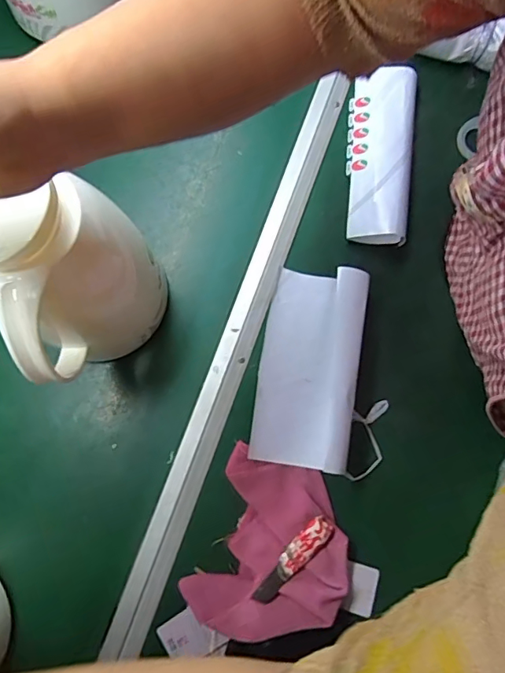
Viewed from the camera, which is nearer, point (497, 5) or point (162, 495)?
point (497, 5)

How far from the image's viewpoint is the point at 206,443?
56.3cm

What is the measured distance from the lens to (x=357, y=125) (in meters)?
0.623

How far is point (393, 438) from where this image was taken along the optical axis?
586 millimetres

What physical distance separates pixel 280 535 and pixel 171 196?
427 mm

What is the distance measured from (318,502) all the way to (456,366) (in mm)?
232

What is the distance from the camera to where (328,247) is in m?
0.614

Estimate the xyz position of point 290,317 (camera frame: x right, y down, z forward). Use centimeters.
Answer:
(4.6, -2.3, 58.2)

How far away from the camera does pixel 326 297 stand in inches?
23.27

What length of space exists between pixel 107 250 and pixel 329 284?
27.3 centimetres

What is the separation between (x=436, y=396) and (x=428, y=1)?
420 mm

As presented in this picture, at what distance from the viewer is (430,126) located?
640 millimetres

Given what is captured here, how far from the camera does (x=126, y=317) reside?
1.680 feet

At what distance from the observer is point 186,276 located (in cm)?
61.1

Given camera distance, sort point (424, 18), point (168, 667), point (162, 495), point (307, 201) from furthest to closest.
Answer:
point (307, 201) > point (162, 495) > point (424, 18) > point (168, 667)

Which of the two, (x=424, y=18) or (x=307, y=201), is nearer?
(x=424, y=18)

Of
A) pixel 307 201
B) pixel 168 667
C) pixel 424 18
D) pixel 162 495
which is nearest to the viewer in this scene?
pixel 168 667

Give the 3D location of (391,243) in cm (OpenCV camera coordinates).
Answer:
(17.3, -11.6, 60.3)

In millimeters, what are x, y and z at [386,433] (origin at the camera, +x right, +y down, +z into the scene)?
(162, 118, 584)

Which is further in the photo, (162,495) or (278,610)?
(162,495)

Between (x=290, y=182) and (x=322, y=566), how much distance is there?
453mm

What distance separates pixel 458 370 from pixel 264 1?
1.482ft

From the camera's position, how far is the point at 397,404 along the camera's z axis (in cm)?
58.7
